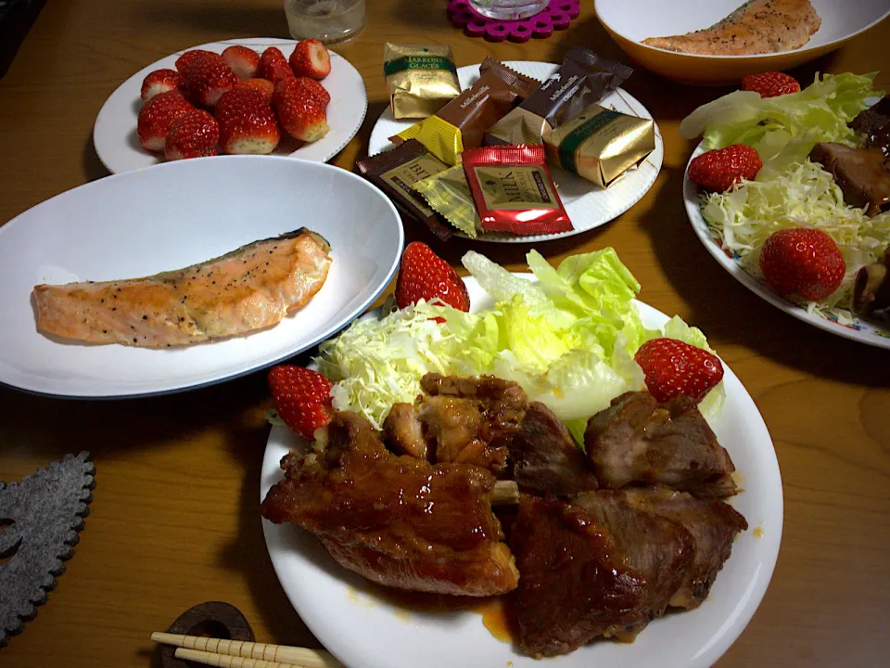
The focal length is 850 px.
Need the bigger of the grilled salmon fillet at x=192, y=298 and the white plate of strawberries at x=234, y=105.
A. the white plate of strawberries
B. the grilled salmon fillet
A
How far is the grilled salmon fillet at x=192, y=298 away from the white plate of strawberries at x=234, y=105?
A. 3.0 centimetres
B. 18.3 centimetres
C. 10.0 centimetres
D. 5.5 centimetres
B
